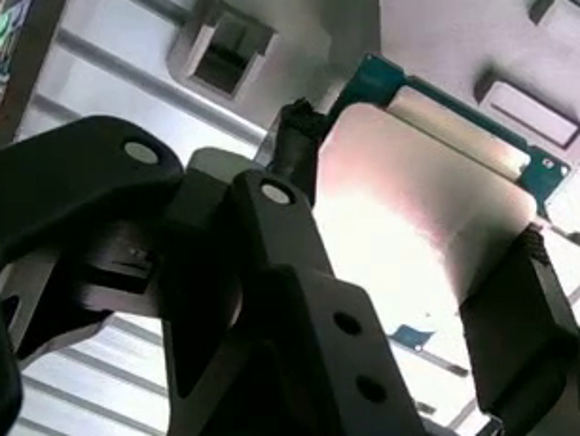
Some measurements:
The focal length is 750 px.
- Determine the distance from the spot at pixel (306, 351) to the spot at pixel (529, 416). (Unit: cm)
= 5.8
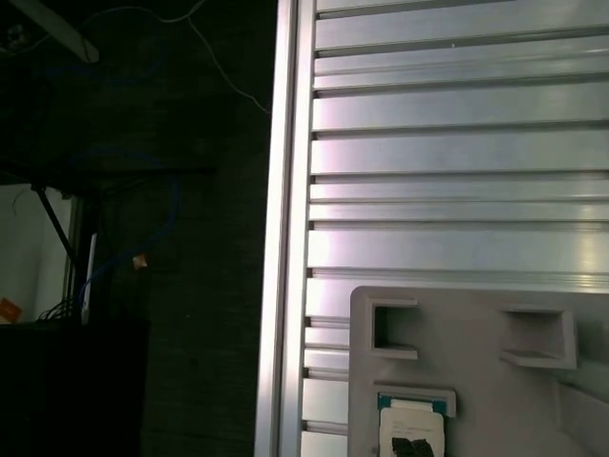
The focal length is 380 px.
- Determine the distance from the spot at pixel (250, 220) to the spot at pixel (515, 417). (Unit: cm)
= 98.4
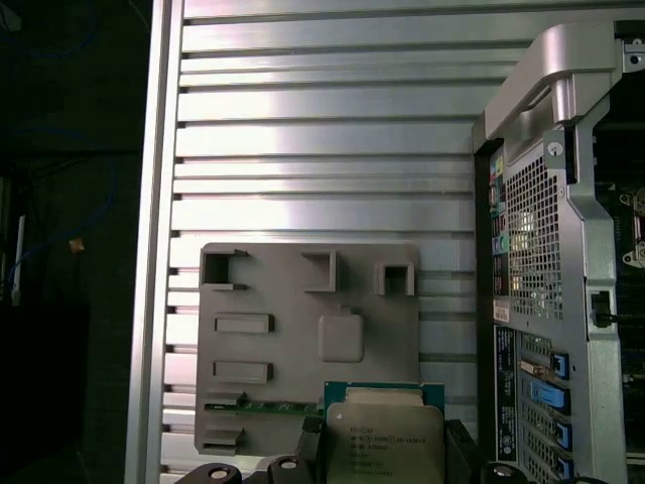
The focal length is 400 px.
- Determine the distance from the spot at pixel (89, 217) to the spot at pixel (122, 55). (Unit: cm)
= 55.0
